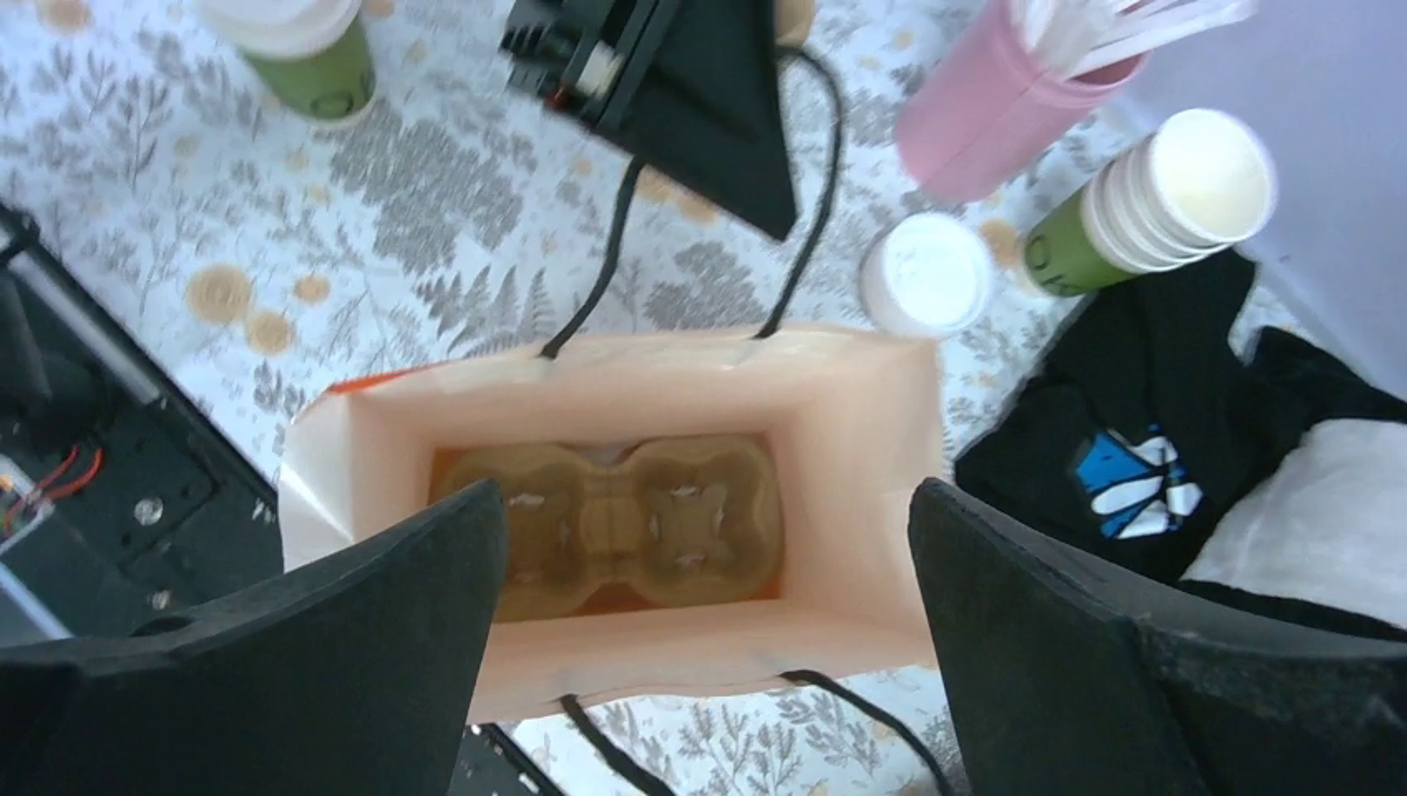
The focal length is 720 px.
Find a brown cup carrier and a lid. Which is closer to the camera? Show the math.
Brown cup carrier: at (657, 523), depth: about 45.9 cm
Lid: at (925, 281), depth: about 52.9 cm
Comparison: 45.9 < 52.9
Closer: brown cup carrier
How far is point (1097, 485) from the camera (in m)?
0.52
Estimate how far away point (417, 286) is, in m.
0.49
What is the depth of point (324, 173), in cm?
49.4
